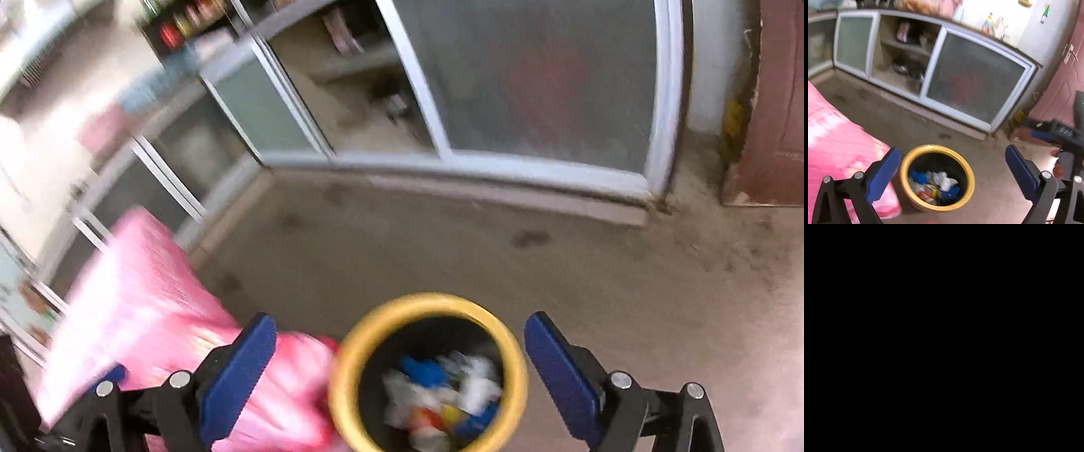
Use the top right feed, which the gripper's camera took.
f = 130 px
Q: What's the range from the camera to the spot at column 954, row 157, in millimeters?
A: About 523 millimeters.
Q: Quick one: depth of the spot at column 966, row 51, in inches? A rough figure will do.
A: Roughly 28 inches.
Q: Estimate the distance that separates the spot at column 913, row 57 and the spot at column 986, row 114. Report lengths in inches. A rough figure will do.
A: The distance is about 39 inches.
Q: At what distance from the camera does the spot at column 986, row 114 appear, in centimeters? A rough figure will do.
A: 91 centimeters.
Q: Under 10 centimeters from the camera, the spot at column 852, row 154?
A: No
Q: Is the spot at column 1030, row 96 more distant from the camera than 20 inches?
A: Yes
